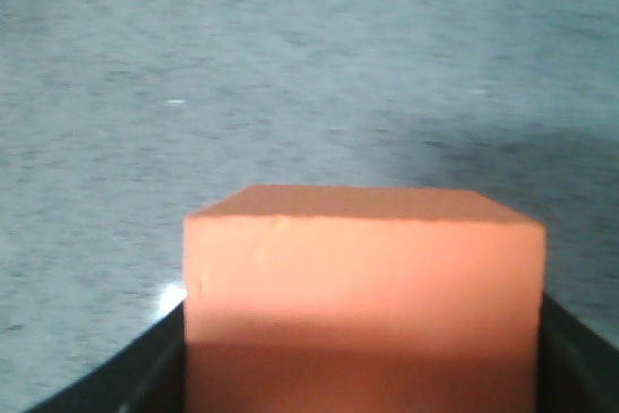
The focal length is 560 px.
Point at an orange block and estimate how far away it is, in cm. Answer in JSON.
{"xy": [358, 316], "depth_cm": 9.1}
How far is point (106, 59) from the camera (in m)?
0.268
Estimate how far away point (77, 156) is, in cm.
26.5
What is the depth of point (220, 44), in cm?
25.8
